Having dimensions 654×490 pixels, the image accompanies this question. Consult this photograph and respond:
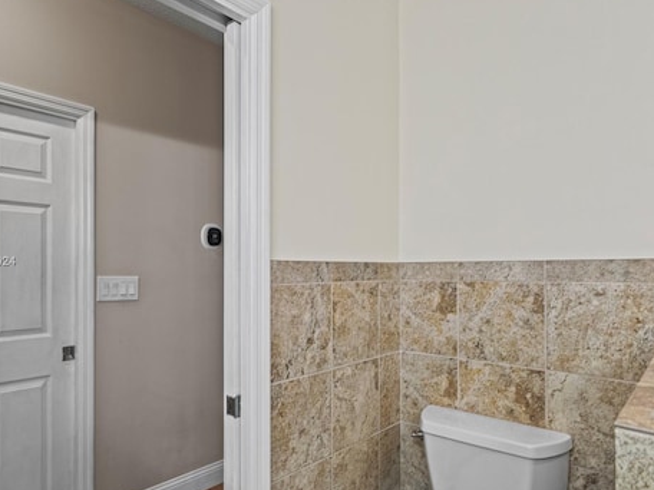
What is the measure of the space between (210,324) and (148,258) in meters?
0.55

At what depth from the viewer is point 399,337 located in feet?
6.42

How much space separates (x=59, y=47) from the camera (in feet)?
6.76

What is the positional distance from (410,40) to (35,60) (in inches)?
61.4

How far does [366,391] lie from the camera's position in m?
1.76

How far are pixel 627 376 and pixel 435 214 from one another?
2.66 feet

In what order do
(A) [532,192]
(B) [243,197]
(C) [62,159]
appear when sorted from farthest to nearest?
(C) [62,159] > (A) [532,192] > (B) [243,197]

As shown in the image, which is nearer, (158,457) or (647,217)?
(647,217)

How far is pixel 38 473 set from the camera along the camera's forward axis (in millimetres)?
1977

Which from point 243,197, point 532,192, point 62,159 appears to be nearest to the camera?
point 243,197

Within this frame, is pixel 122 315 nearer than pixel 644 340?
No

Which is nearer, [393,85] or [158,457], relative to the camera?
[393,85]

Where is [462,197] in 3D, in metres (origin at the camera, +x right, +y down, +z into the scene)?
(0.50, -0.18, 1.85)

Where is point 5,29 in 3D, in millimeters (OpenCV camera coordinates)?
(-1291, -864, 1874)

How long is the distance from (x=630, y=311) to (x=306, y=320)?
3.18 feet

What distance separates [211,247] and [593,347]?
1.87 m

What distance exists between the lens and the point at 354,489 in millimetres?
1691

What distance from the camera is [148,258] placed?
2362mm

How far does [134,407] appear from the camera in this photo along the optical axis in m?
2.28

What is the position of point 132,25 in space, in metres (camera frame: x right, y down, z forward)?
(-0.96, -1.08, 2.34)

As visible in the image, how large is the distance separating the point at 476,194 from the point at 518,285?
0.36 metres

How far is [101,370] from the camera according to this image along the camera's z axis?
7.04ft

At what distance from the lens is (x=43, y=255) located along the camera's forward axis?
203 cm
